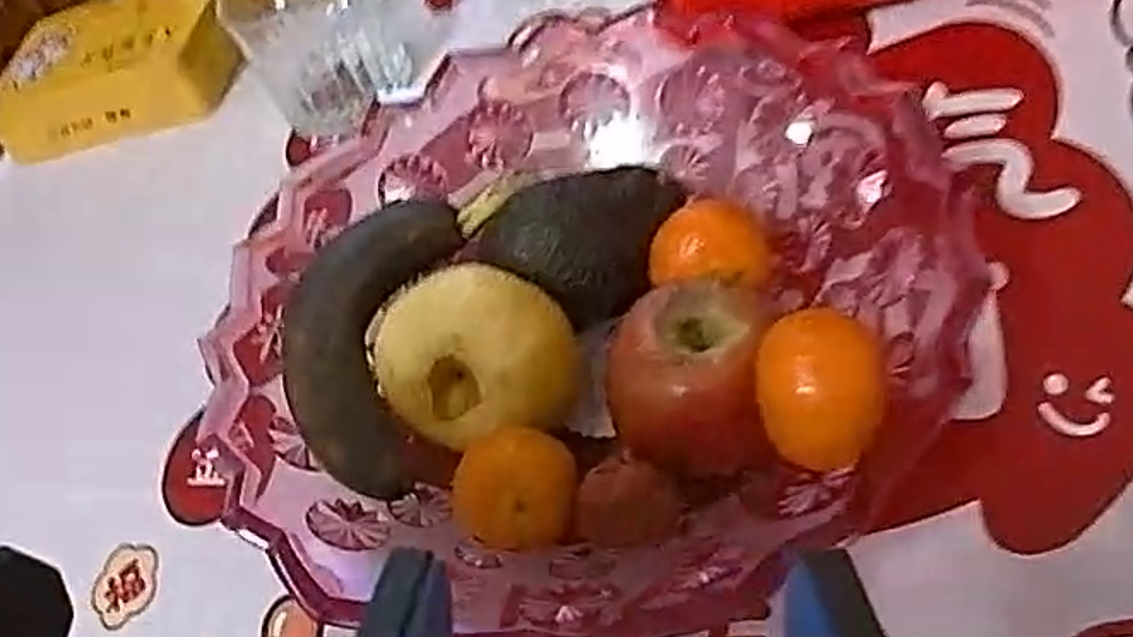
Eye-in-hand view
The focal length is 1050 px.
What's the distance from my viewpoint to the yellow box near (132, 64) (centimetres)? 56.7 cm
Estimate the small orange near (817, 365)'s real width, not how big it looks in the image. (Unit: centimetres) 3.6 cm
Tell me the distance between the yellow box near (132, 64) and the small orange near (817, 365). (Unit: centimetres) 47.5 cm
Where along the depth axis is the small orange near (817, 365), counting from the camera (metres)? 0.280 m
